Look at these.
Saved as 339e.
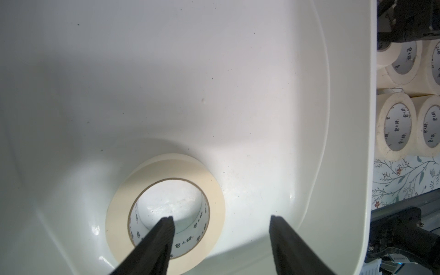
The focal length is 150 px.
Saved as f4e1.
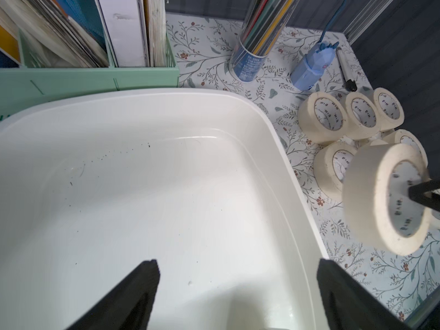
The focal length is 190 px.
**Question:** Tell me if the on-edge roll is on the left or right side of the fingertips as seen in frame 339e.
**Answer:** Right.

